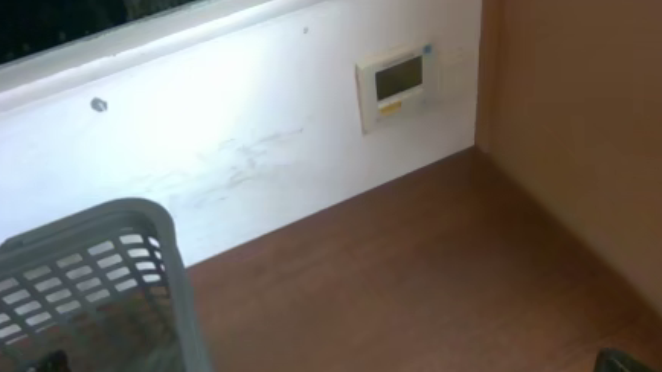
Prompt: Check which of the point at x=214, y=349 and the point at x=188, y=290 is farther from the camera. Reply in plain English.
Response: Seen from the camera, of the point at x=214, y=349 and the point at x=188, y=290 the further one is the point at x=214, y=349.

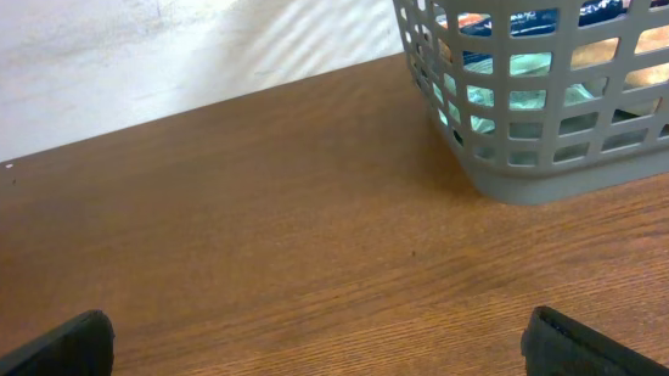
Prompt: Check which of the point at x=131, y=207 and the point at x=392, y=229 is farther from the camera. Reply in plain English.
Response: Seen from the camera, of the point at x=131, y=207 and the point at x=392, y=229 the further one is the point at x=131, y=207.

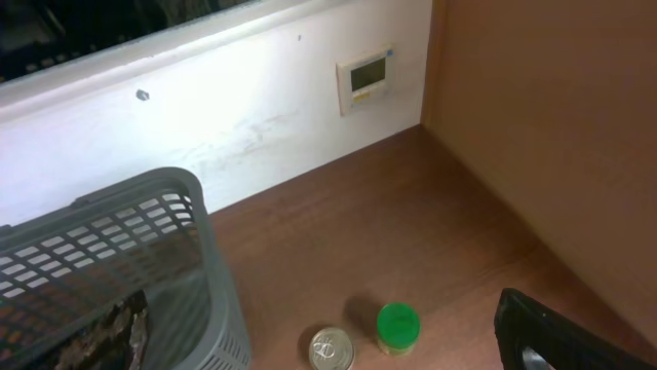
Prompt: Check which of the point at x=552, y=211 and the point at x=614, y=210 is farther from the camera. Reply in plain English.
Response: Seen from the camera, of the point at x=552, y=211 and the point at x=614, y=210 the further one is the point at x=552, y=211.

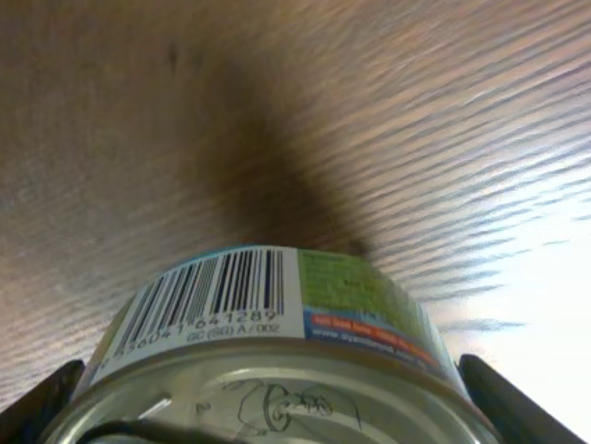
Prompt: Check which of the point at x=280, y=312 and the point at x=207, y=247 is farther from the camera. Reply in plain English.
Response: Seen from the camera, of the point at x=280, y=312 and the point at x=207, y=247 the further one is the point at x=207, y=247.

